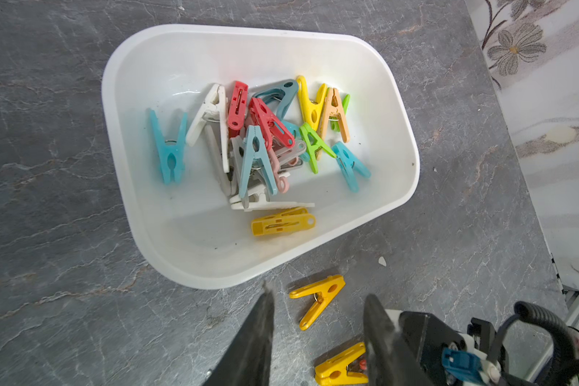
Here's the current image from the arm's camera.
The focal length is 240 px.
Operator: how far is the hand from the blue clothespin at <171, 151> at the finger tips
1: 270 mm
2: 786 mm
3: 461 mm
4: 159 mm
Robot: 4
Operator: If the gripper were to line up with the teal clothespin at <256, 153>, would it shift left or right?
1: left
2: right
Robot: 1
Operator: Is the robot's tool lined up with the yellow clothespin at <324, 289>, allowing 48 mm of error?
1: Yes
2: No
Robot: 2
Operator: How far should the end effector advance along its axis to be level with the yellow clothespin at <324, 289>?
1: 165 mm
2: 92 mm
3: 539 mm
4: 299 mm
Robot: 2
Operator: Is the teal clothespin at <256, 153> beyond where the jaws end up after a 200 mm advance along their pointing direction?
1: No
2: Yes
Robot: 1
